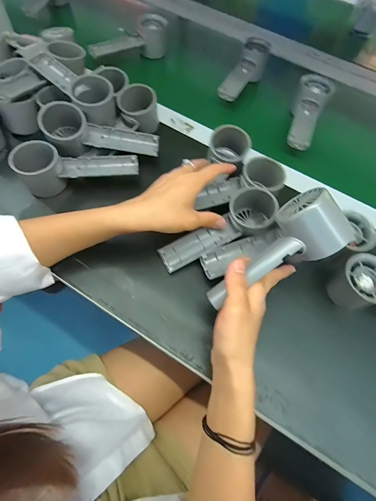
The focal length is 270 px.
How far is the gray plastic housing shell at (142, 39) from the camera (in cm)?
54.9
